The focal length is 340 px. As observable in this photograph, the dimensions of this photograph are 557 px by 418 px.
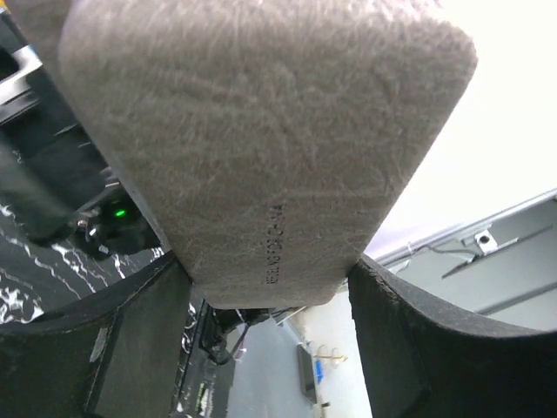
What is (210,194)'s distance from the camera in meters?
0.084

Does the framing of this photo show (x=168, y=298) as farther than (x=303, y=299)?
No

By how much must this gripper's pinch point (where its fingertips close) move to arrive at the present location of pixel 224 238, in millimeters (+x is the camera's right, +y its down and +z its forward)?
(-13, -11, -44)

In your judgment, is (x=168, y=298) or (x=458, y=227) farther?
(x=458, y=227)

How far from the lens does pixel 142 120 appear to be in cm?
6.3

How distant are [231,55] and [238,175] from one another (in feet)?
0.097

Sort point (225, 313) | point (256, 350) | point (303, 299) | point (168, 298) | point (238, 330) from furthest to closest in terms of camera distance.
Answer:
1. point (256, 350)
2. point (238, 330)
3. point (225, 313)
4. point (303, 299)
5. point (168, 298)

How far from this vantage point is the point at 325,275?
137 millimetres

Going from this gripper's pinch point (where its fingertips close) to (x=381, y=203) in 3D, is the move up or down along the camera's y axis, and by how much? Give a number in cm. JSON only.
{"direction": "up", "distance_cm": 2.1}

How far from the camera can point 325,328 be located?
321.4 centimetres

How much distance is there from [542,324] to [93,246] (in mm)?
3355

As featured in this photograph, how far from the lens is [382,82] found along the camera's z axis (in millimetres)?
59

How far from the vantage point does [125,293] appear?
0.298 ft

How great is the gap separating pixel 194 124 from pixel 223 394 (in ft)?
2.206

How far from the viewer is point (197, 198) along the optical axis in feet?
0.280

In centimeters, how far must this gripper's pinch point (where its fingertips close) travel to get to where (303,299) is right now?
3.5

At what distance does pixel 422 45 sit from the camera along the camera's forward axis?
0.177ft

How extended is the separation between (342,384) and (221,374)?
8.487 ft

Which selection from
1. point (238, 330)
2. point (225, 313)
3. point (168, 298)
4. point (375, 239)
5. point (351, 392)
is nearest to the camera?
point (168, 298)

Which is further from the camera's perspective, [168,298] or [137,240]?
[137,240]

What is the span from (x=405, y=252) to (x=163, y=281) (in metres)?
0.987

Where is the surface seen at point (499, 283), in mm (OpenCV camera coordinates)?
(2042, 649, 3025)

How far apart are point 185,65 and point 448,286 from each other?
3.633m

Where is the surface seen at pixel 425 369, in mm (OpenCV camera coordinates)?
(31, 32, 68)

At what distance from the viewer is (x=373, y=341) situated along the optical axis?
0.102m

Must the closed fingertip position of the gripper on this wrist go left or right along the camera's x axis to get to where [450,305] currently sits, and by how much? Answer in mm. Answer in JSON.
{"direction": "right", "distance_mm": 47}

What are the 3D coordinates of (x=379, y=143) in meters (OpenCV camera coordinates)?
(0.022, -0.014, 0.071)
